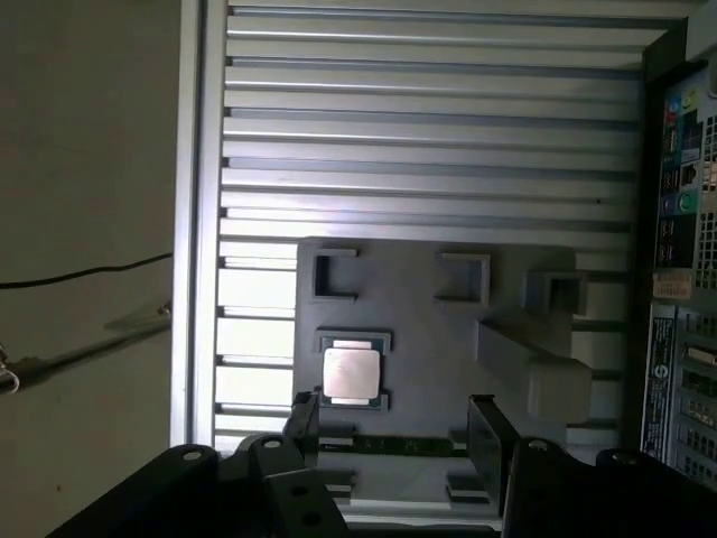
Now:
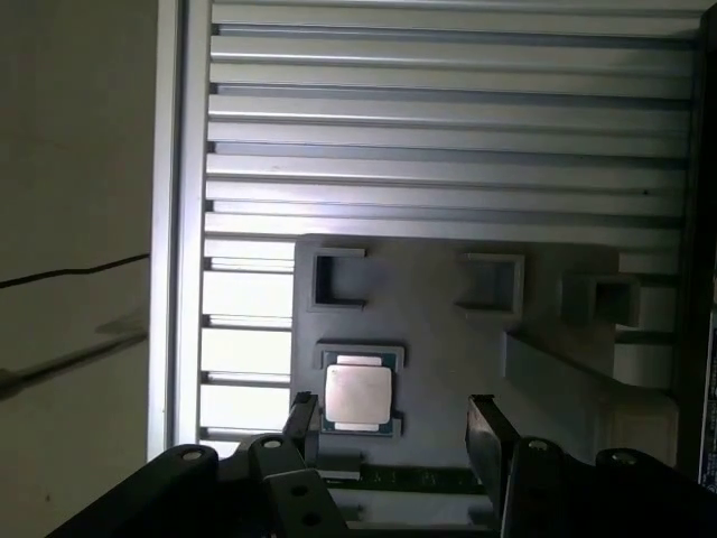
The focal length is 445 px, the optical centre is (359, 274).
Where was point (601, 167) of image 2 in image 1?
[560, 179]
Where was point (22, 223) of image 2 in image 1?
[35, 224]
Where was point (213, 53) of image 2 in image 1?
[227, 81]
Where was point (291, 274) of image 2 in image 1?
[294, 271]
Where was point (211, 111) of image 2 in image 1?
[225, 131]
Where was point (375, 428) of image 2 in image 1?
[366, 402]
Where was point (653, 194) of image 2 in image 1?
[605, 202]
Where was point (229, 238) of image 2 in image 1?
[240, 240]
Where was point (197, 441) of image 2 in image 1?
[213, 416]
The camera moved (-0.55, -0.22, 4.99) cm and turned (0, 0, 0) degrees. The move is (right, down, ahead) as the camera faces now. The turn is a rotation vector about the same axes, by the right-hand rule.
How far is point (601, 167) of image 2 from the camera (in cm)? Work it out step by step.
Same point in image 1: (560, 179)
Lens distortion: small
With the camera's turn undone = (560, 179) rotated by (0, 0, 0) degrees = (560, 179)
Shift in x = 560 - 601 = -41 px
Pixels from centre = 560 - 359 = 201 px
Depth = (focal length * move right - pixels from centre * move ahead) / shift = (445 * (-0.55) - 201 * 4.99) / (-41) = (-244.75 - 1002.99) / (-41) = -1247.74 / (-41) = 30.4 cm
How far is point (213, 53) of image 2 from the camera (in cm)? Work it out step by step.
Same point in image 1: (227, 81)
Lens distortion: small
With the camera's turn undone = (227, 81) rotated by (0, 0, 0) degrees = (227, 81)
Shift in y = 81 - 53 = 28 px
Pixels from centre = 81 - 274 = -193 px
Depth = (focal length * move down - pixels from centre * move ahead) / shift = (445 * (-0.22) - (-193) * 4.99) / 28 = (-97.9 - (-963.07)) / 28 = 865.17 / 28 = 30.9 cm
